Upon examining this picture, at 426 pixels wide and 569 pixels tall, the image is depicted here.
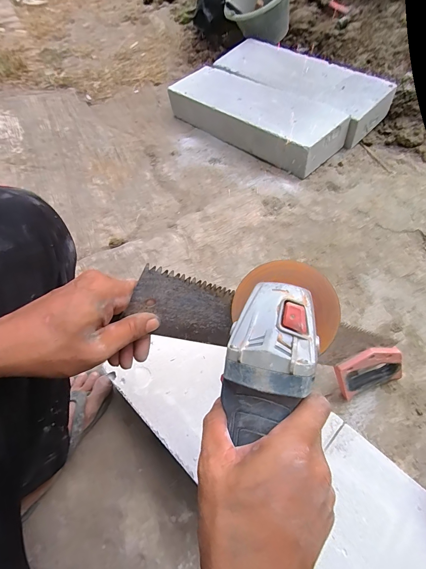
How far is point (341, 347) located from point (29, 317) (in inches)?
15.36

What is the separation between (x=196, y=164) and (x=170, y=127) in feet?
0.82

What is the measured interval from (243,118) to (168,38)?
2.848ft

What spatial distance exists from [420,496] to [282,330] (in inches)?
13.07

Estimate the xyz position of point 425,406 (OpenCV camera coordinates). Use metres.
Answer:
(0.372, 0.213, 0.529)

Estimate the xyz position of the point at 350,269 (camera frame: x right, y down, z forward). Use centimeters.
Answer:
(30.7, -3.3, 67.4)

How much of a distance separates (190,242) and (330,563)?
2.031 ft

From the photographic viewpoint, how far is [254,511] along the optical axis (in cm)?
18.1

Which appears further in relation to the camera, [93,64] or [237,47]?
[93,64]

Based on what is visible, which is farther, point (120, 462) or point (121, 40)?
point (121, 40)

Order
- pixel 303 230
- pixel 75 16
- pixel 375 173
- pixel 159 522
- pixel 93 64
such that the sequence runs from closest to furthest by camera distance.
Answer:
pixel 159 522, pixel 303 230, pixel 375 173, pixel 93 64, pixel 75 16

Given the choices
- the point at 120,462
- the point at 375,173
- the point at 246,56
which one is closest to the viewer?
the point at 120,462

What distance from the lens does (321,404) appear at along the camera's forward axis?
0.22 meters

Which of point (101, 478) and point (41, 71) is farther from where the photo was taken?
point (41, 71)

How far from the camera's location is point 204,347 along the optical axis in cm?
49.6

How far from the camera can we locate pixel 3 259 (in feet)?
0.84

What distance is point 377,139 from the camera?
35.81 inches

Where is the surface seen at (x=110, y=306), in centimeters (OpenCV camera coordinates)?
(-8.3, 1.8, 24.4)

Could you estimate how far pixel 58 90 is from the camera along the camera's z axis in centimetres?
118.9

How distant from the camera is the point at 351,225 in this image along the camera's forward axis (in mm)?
724

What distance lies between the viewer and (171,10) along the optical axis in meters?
1.49

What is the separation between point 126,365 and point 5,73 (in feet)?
4.93

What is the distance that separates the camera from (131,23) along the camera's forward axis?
146.7cm
